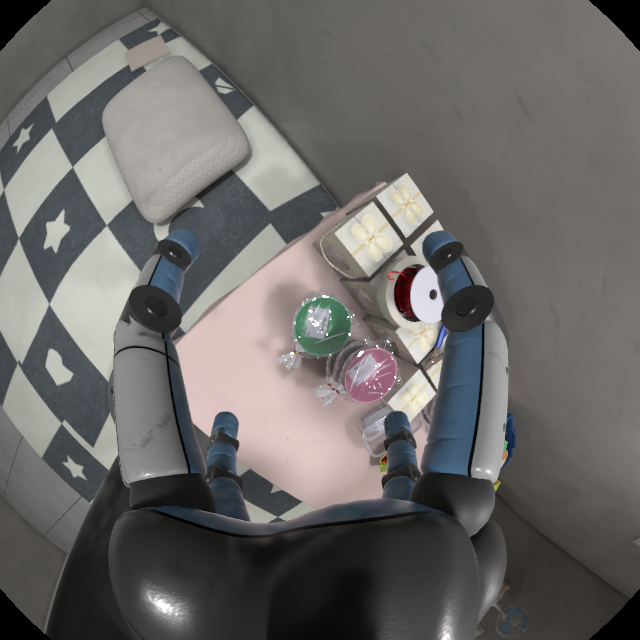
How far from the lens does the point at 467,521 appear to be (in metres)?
0.030

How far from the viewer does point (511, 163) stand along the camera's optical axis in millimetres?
221

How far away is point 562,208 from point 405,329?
0.293 metres

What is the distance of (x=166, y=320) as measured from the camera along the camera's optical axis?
0.198 ft

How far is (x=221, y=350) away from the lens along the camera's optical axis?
0.388 metres

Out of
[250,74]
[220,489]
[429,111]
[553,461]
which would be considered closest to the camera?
[220,489]

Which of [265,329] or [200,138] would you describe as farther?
[200,138]

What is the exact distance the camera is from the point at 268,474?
0.452 m

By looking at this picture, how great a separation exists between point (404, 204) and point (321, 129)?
0.362 meters

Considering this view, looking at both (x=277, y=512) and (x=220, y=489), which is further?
(x=277, y=512)

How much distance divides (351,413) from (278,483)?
228 millimetres

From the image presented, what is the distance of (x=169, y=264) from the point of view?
0.248 ft

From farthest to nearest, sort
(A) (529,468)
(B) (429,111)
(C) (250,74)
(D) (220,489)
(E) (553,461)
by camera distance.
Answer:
(A) (529,468)
(E) (553,461)
(C) (250,74)
(B) (429,111)
(D) (220,489)

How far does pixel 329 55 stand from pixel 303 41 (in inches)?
3.06

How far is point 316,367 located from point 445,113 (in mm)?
467

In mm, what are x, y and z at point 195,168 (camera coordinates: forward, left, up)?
(503, 315, 384)

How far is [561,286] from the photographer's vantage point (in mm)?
264

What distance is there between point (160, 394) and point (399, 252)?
33.9cm

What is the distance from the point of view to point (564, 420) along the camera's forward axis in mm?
385

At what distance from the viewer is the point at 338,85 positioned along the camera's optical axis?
0.334 metres

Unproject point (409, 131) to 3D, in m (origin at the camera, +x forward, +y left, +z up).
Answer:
(0.321, -0.150, 0.316)

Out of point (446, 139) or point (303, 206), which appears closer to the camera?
point (446, 139)

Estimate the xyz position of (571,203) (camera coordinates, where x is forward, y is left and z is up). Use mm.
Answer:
(177, -316, 146)
